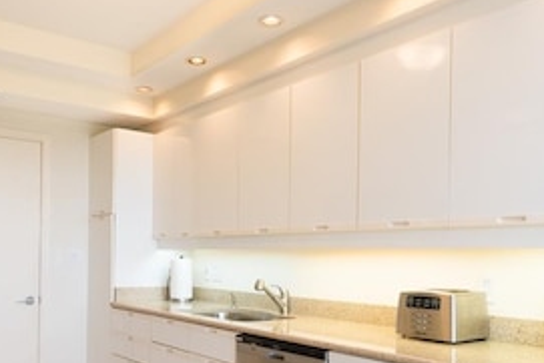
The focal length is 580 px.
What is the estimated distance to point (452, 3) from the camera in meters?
2.39

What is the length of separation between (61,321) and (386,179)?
117 inches

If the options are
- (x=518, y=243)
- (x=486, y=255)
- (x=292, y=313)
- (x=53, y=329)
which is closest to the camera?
(x=518, y=243)

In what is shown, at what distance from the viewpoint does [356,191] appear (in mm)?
2704

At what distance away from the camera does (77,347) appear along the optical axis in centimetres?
437

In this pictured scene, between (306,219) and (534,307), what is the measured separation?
1.15 metres

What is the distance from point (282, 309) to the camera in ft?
11.4

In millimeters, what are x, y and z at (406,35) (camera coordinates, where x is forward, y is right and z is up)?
(2587, 582, 622)

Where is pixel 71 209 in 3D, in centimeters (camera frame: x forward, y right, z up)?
(447, -157, -24)

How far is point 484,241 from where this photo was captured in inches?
86.9

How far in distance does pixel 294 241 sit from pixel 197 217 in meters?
0.99

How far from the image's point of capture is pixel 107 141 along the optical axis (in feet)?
14.2

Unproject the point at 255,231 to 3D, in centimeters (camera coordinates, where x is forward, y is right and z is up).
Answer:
(331, -9, -30)

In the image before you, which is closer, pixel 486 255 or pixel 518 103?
pixel 518 103

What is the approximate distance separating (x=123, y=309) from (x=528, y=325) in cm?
265

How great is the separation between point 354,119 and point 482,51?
68cm

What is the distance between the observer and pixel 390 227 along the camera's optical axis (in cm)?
253

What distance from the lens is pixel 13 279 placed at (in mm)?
4144

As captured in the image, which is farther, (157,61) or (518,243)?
(157,61)

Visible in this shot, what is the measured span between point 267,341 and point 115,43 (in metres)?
2.17

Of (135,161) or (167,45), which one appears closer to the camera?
(167,45)

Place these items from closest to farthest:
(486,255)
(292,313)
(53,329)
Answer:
(486,255) → (292,313) → (53,329)

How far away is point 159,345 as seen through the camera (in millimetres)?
3491
